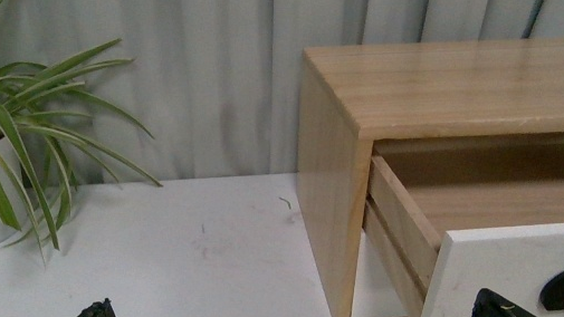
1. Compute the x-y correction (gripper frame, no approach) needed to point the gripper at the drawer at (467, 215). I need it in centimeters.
18.6 centimeters right and 13.1 centimeters down.
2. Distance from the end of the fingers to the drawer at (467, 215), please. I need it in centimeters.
About 33.3 centimeters.
